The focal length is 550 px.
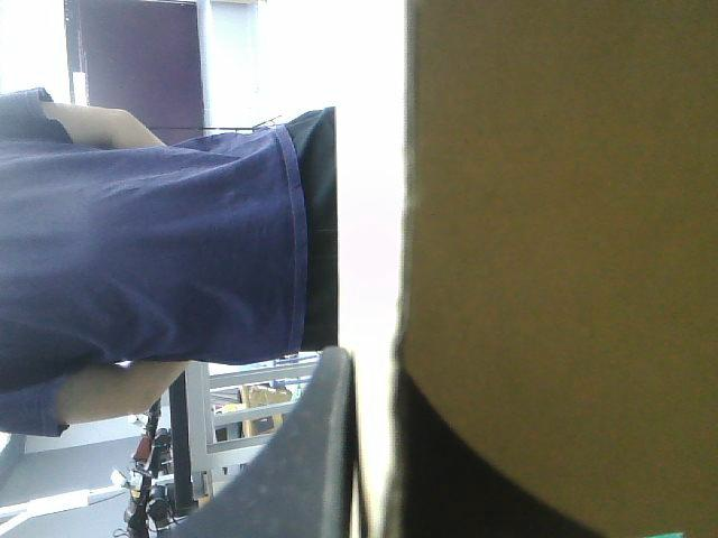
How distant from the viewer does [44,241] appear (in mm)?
755

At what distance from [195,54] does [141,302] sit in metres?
4.583

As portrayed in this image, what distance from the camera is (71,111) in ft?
3.061

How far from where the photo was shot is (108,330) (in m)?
0.776

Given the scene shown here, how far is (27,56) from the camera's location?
176.87 inches

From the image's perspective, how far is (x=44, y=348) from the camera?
2.497 ft

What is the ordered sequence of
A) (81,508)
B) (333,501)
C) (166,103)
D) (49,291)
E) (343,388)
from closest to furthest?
(333,501) < (343,388) < (49,291) < (81,508) < (166,103)

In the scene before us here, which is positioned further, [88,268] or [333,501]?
[88,268]

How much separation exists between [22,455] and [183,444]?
2.834 metres

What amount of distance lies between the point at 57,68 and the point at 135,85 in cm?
59.1

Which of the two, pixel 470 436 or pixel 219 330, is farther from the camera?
pixel 219 330

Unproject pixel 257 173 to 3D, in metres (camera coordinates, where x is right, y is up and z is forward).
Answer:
(-0.145, 0.102, 0.825)

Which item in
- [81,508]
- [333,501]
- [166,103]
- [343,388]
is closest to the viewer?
[333,501]

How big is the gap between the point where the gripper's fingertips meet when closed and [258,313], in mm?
717

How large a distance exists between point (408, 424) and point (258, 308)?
76.0cm

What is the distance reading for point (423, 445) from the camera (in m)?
0.074

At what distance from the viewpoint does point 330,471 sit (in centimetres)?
7.3

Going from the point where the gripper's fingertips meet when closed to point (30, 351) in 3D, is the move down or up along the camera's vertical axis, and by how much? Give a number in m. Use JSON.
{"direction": "down", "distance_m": 0.117}

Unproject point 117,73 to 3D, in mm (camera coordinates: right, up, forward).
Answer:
(-2007, 1423, 4726)

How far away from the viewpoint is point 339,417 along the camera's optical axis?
88 mm

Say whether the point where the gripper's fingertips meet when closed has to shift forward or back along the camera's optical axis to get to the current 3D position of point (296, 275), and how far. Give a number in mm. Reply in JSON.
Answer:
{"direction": "forward", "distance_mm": 695}

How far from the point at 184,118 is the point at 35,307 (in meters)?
4.442

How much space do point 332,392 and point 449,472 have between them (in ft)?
0.093

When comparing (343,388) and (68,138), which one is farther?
(68,138)

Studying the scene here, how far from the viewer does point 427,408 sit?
2.97 inches

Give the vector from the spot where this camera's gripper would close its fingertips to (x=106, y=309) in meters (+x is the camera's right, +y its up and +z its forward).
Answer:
(-0.343, -0.063, 0.646)

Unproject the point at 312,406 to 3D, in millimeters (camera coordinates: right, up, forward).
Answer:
(-7, -27, 90)
